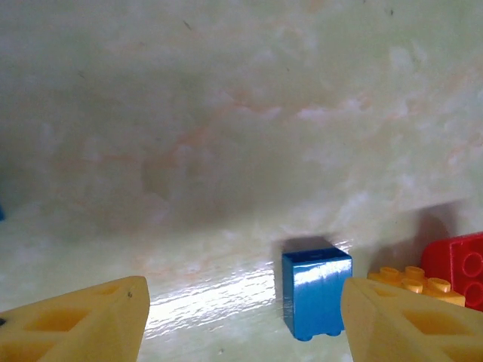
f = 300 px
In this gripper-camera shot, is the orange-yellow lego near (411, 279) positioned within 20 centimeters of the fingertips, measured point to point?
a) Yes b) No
a) Yes
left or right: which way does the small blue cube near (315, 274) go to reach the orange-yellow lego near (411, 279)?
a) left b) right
b) right
